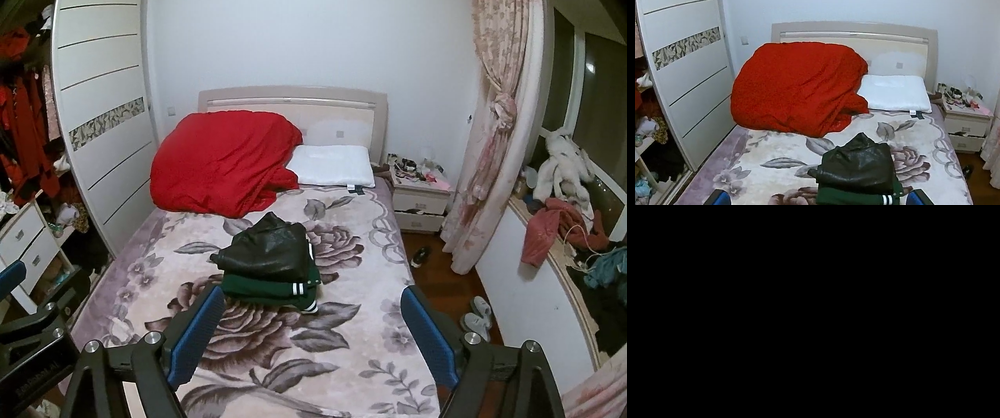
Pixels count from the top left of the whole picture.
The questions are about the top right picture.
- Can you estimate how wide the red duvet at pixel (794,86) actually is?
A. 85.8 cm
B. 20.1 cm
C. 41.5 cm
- A. 85.8 cm
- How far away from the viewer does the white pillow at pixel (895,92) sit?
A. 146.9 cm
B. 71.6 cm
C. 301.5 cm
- A. 146.9 cm
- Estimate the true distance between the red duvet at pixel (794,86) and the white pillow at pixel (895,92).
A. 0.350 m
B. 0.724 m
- B. 0.724 m
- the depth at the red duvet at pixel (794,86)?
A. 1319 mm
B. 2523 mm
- A. 1319 mm
